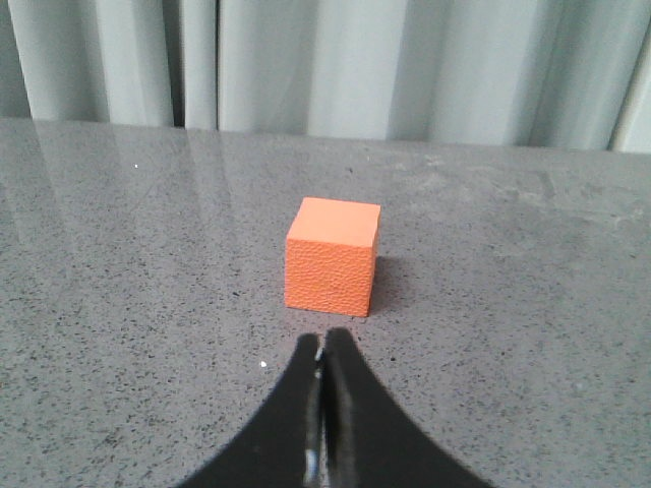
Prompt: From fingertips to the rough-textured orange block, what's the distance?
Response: About 8.6 inches.

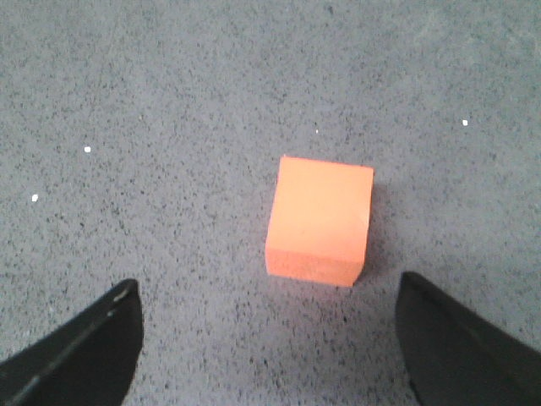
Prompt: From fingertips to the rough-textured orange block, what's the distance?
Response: About 5.3 inches.

